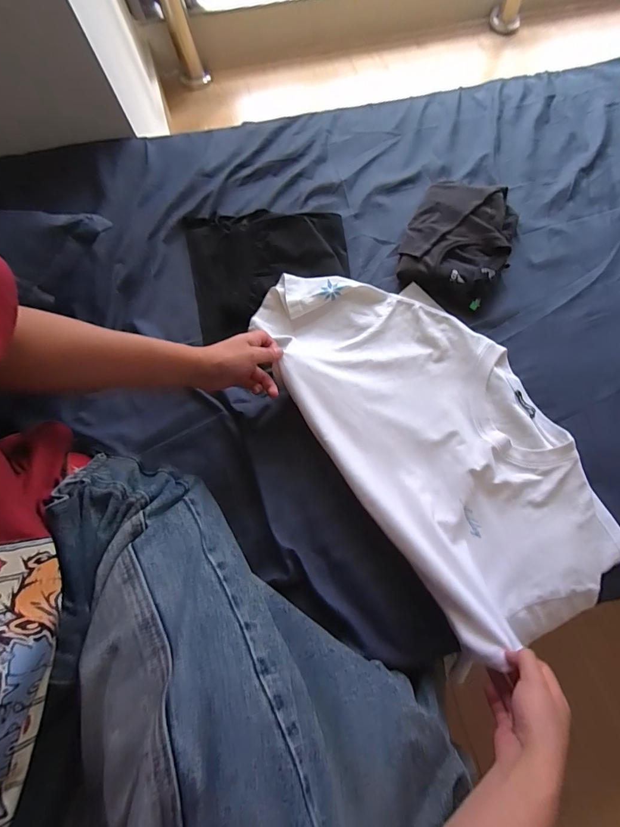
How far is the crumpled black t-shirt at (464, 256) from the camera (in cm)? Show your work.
Edge pixels: (503, 186), (446, 310)
Actual size ≈ 23.8 cm
Size in the image = √((503 - 446)² + (310 - 186)²) = 136 px
Focal length ≈ 370 px
Depth = focal length · actual size / size in the image = 370 · 23.8 / 136 = 64.8 cm
